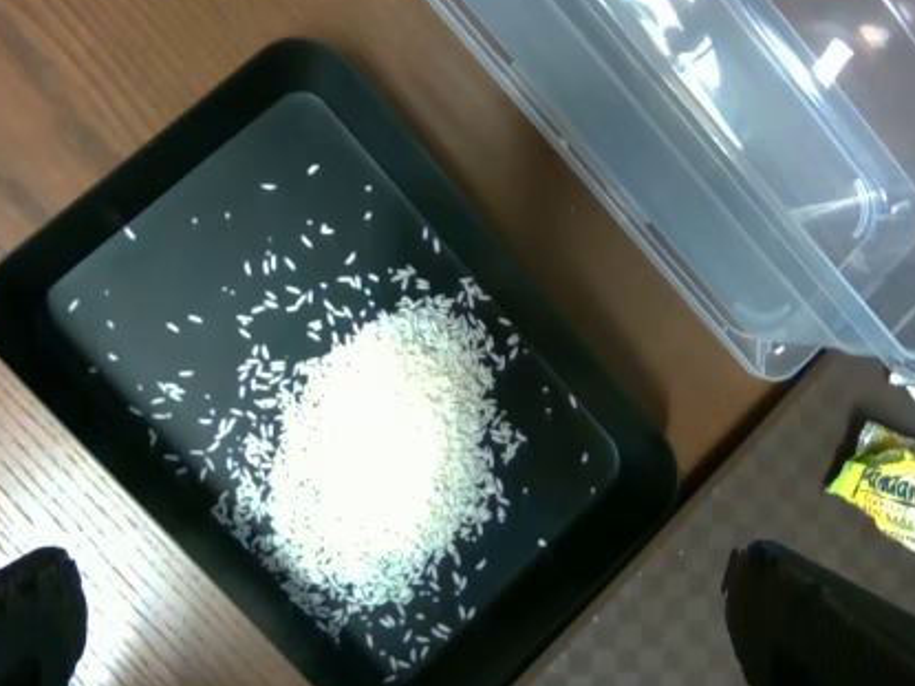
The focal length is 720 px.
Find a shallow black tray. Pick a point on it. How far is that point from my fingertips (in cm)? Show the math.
Where the fingertips would meet: at (391, 584), depth ≈ 9.5 cm
Shallow black tray: at (133, 263), depth ≈ 32.5 cm
Ahead = object depth - fingertip depth = 32.5 - 9.5 = 23.0 cm
Right of the fingertips ≈ -12.0 cm
Down from the fingertips ≈ -6.4 cm
Distance = √(ahead² + right² + down²) = √(23.0² + (-12.0)² + (-6.4)²) = 26.7 cm
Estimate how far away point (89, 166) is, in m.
0.326
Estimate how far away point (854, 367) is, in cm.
38.1
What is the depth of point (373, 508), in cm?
34.0
